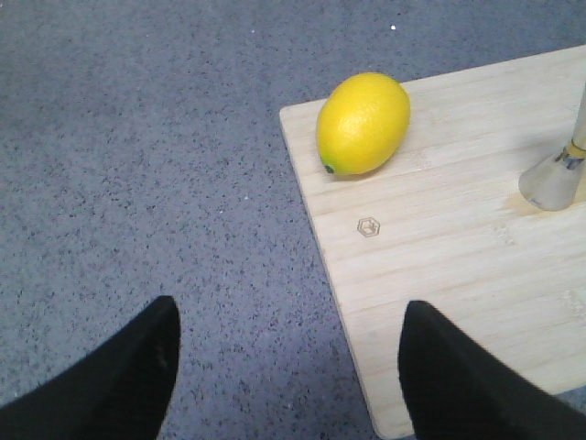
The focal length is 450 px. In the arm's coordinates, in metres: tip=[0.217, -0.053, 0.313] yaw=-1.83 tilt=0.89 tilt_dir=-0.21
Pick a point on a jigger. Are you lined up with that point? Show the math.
Jigger: pixel (548, 185)
Going straight down, the gripper lands at: (297, 415)
Gap right in the picture: about 0.185 m
Gap up in the picture: about 0.156 m
Picture right, in the arm's axes = (cos(yaw), sin(yaw)) = (cos(-1.83), sin(-1.83)) = (-0.256, -0.967)
Picture up, in the arm's axes = (-sin(yaw), cos(yaw)) = (0.967, -0.256)
Move = gap right * picture right + gap up * picture up = 0.185 * (-0.256, -0.967) + 0.156 * (0.967, -0.256) = (0.103, -0.219) m
Target = tip + move = (0.217, -0.053) + (0.103, -0.219) = (0.320, -0.272) m
Length of the move = sqrt(0.103^2 + (-0.219)^2) = 0.242 m
Lined up (within 0.02 m)? 0.242 >= 0.02, so no
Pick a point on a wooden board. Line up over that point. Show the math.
Wooden board: pixel (461, 243)
Going straight down, the gripper lands at: (297, 415)
Gap right in the picture: about 0.120 m
Gap up in the picture: about 0.116 m
Picture right, in the arm's axes = (cos(yaw), sin(yaw)) = (cos(-1.83), sin(-1.83)) = (-0.256, -0.967)
Picture up, in the arm's axes = (-sin(yaw), cos(yaw)) = (0.967, -0.256)
Move = gap right * picture right + gap up * picture up = 0.120 * (-0.256, -0.967) + 0.116 * (0.967, -0.256) = (0.081, -0.146) m
Target = tip + move = (0.217, -0.053) + (0.081, -0.146) = (0.298, -0.199) m
Length of the move = sqrt(0.081^2 + (-0.146)^2) = 0.167 m
Lined up already (within 0.02 m)? 0.167 >= 0.02, so no
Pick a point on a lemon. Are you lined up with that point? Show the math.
Lemon: pixel (363, 119)
Going straight down, the gripper lands at: (297, 415)
Gap right in the picture: about 0.045 m
Gap up in the picture: about 0.186 m
Picture right, in the arm's axes = (cos(yaw), sin(yaw)) = (cos(-1.83), sin(-1.83)) = (-0.256, -0.967)
Picture up, in the arm's axes = (-sin(yaw), cos(yaw)) = (0.967, -0.256)
Move = gap right * picture right + gap up * picture up = 0.045 * (-0.256, -0.967) + 0.186 * (0.967, -0.256) = (0.168, -0.091) m
Target = tip + move = (0.217, -0.053) + (0.168, -0.091) = (0.385, -0.144) m
Length of the move = sqrt(0.168^2 + (-0.091)^2) = 0.191 m
Lined up (within 0.02 m)? 0.191 >= 0.02, so no
